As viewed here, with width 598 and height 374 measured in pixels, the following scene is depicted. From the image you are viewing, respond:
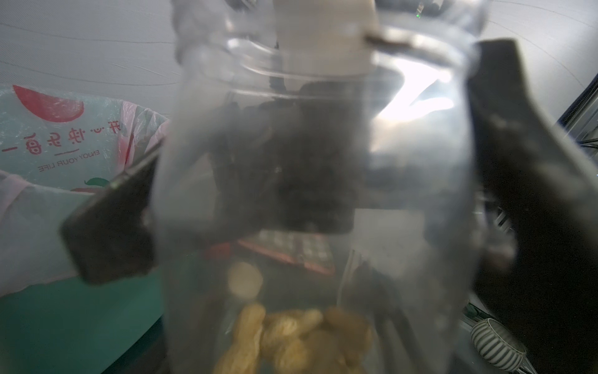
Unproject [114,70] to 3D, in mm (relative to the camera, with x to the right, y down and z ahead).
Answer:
(-448, -254, 518)

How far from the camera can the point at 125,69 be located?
0.538 metres

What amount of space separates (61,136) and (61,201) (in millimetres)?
203

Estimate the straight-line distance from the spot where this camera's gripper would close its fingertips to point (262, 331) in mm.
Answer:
48

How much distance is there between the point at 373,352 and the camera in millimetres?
60

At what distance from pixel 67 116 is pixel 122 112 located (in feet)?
0.201

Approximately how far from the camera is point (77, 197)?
0.447 feet

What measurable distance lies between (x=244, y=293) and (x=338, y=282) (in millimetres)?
26

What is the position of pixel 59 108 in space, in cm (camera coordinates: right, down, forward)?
(-28.7, -8.2, 25.5)

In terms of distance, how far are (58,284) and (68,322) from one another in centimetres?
5.3

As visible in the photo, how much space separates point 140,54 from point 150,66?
1.50 inches

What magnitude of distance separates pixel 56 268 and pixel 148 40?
0.612 m

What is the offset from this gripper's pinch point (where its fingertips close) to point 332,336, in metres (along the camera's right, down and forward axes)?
(0.009, -0.015, -0.044)

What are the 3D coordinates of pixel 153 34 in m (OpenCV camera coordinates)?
(-0.376, -0.361, 0.552)

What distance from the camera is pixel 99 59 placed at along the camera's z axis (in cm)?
48.2

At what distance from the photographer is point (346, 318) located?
73 mm

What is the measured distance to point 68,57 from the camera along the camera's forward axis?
1.432ft

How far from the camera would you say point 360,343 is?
0.066 metres

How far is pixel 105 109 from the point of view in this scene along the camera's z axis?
11.79 inches

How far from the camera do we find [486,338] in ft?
1.783
